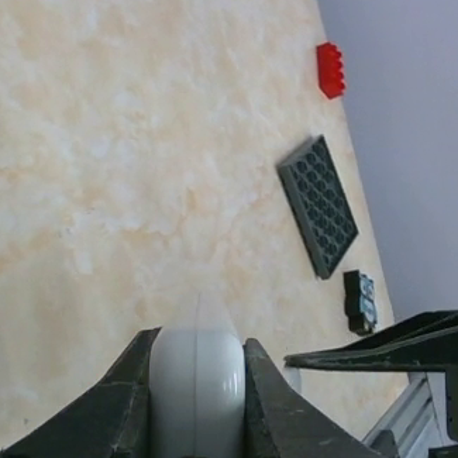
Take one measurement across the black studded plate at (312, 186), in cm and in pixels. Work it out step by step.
True size ≈ 13.3 cm
Edges: (298, 148), (340, 260)
Size in the image = √((340 − 298)² + (260 − 148)²) = 120 px
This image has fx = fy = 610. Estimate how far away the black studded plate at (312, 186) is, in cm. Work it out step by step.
Distance = focal length × true size / size in the image = 610 × 13.3 / 120 = 67.6 cm
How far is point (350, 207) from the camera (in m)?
0.774
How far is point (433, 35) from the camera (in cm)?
81.3
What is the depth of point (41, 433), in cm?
8.8
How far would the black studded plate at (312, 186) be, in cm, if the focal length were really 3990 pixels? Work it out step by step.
Distance = focal length × true size / size in the image = 3990 × 13.3 / 120 = 442.2 cm
